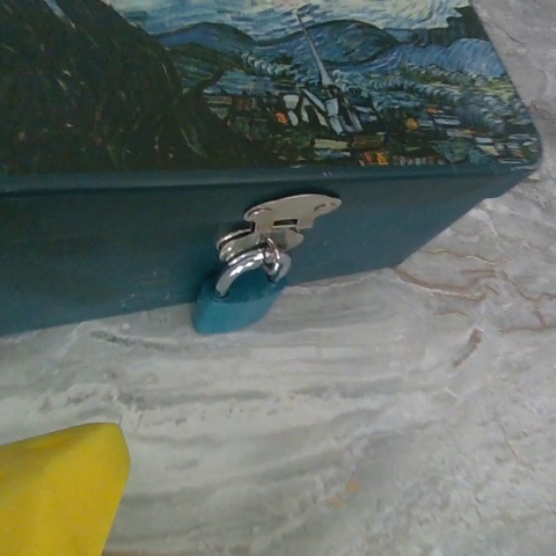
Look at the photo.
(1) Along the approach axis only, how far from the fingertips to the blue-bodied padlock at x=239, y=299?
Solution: I'd say 4.4 centimetres.
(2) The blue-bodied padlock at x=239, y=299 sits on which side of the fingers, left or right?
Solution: It's left for the blue-bodied padlock at x=239, y=299.
